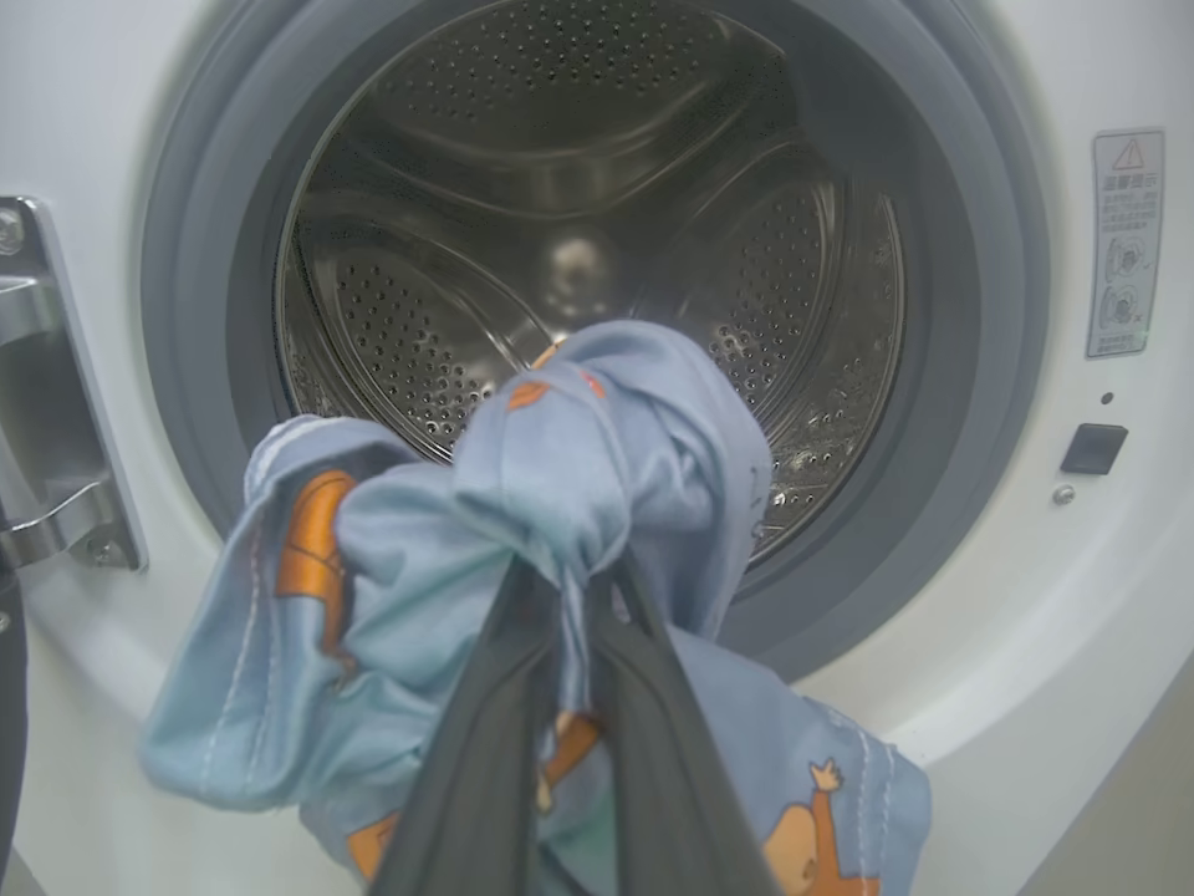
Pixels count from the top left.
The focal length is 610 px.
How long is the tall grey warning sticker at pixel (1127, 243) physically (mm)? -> Roughly 81 millimeters at its longest.
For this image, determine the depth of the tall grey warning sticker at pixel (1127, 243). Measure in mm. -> I'd estimate 212 millimeters.
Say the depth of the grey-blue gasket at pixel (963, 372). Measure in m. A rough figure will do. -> Somewhere near 0.24 meters.
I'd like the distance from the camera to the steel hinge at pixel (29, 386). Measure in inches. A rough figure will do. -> Roughly 8 inches.
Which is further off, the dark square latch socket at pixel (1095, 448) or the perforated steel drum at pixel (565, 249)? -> I'd go with the perforated steel drum.
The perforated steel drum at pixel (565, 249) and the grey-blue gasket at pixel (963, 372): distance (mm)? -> 370 millimeters or so.
